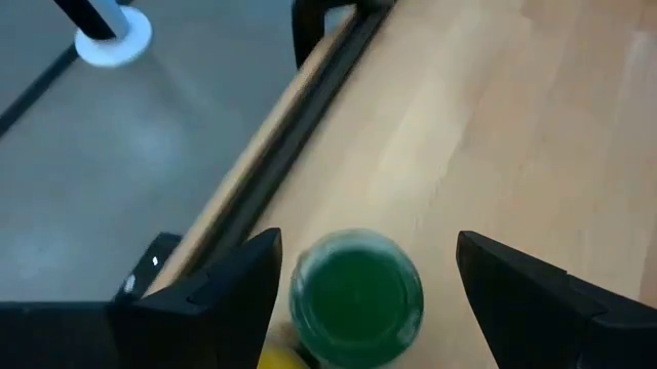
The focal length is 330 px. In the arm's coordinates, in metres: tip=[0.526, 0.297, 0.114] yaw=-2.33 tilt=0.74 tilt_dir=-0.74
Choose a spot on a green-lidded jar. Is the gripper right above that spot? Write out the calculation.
Green-lidded jar: at (356, 298)
Where the gripper would land: (361, 247)
Error right in the image ~ -0.003 m
Error up in the image ~ -0.016 m
Image right, in the arm's axes = (cos(yaw), sin(yaw)) = (cos(-2.33), sin(-2.33)) = (-0.688, -0.725)
Image up, in the arm's axes = (-sin(yaw), cos(yaw)) = (0.725, -0.688)
Move = error right * image right + error up * image up = -0.003 * (-0.688, -0.725) + (-0.016) * (0.725, -0.688) = (-0.010, 0.013) m
New position = tip + move = (0.526, 0.297) + (-0.010, 0.013) = (0.516, 0.310) m
Distance to move = sqrt((-0.010)**2 + 0.013**2) = 0.016 m
Lined up (within 0.02 m)? 0.016 < 0.02, so yes
